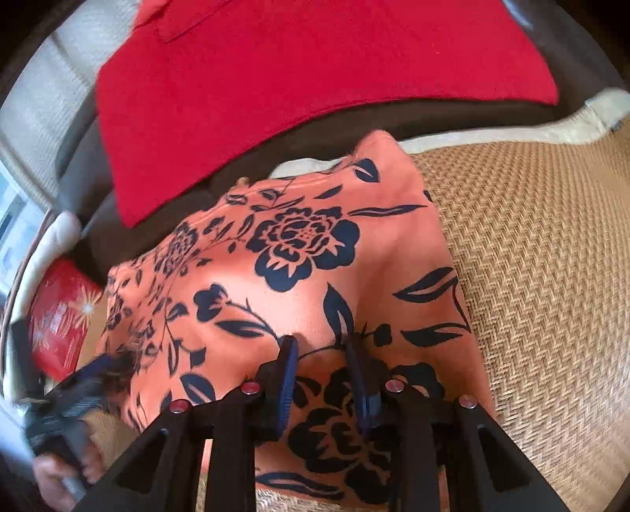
1. What is the distance between the camera and point column 314, row 147 (cm)? Reply in plain English.
Looks like 29.7 cm.
2. Work out whether point column 136, row 154 or point column 263, row 325 is the more distant one. Reply in plain English.
Point column 136, row 154 is deeper.
3. Could you estimate how far point column 436, row 252 is from the camera (cm)? Reply in plain English.
Approximately 11.6 cm.
4. Depth estimate for point column 342, row 347, please. Give it in cm. Reply in plain English.
11.1 cm or so.
5. Tell me how far into the scene point column 479, row 308 sits, measured from the camera. Give it in cm. Reply in plain English.
It's 11.7 cm away.
6. Checking: how far is point column 479, row 308 from point column 263, row 325 (cm)? Reply in plain English.
It's about 12.3 cm.
7. Is the gap between the camera and point column 265, row 151 smaller than 10 cm? Reply YES or NO.
NO
